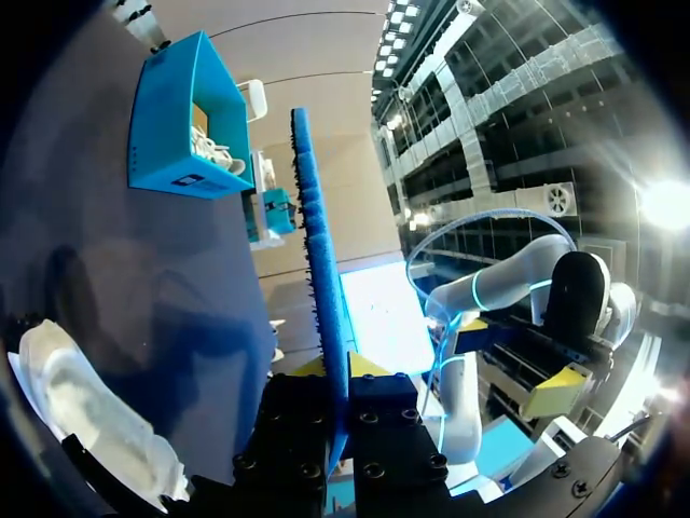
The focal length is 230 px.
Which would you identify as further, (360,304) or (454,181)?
(454,181)

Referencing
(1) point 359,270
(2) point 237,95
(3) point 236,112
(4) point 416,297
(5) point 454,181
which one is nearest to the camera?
(2) point 237,95

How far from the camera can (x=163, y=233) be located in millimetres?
337

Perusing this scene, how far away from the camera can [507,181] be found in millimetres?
3271

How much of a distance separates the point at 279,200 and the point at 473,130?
4.150m

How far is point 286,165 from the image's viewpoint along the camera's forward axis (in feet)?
7.747

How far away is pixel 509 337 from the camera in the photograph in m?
0.172

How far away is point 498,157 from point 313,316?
14.117 ft

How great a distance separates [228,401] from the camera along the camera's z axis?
427 millimetres

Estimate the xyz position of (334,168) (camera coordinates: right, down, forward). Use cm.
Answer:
(-9.0, -107.6, 241.0)

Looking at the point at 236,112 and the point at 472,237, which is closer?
the point at 236,112

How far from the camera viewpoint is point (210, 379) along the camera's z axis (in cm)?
39.5

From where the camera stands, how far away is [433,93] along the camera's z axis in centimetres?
406.0

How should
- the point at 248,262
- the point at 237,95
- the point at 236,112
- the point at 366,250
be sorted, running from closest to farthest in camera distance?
the point at 237,95
the point at 236,112
the point at 248,262
the point at 366,250

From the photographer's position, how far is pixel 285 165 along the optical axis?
7.745 feet

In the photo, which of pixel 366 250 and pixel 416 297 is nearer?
pixel 416 297

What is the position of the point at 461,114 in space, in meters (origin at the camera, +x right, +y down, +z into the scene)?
(2.437, -3.061, 3.454)

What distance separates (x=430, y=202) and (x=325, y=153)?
404.8cm

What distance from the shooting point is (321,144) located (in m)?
2.416

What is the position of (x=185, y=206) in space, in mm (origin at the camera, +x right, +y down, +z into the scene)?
(-367, -136, 430)

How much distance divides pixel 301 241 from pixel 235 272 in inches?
64.73

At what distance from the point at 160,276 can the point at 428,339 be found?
1.945m

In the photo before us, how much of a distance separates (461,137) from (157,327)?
5.227 meters
